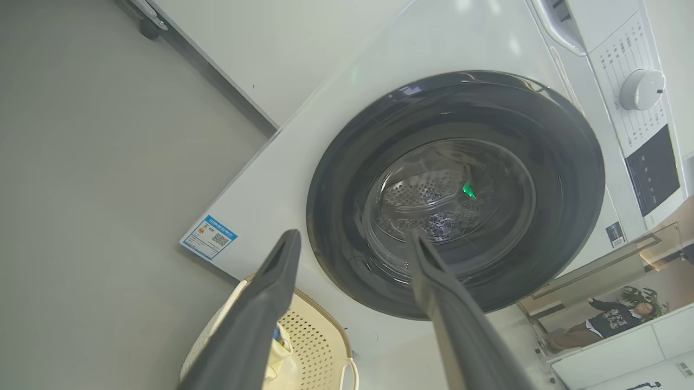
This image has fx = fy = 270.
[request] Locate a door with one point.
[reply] x=335, y=216
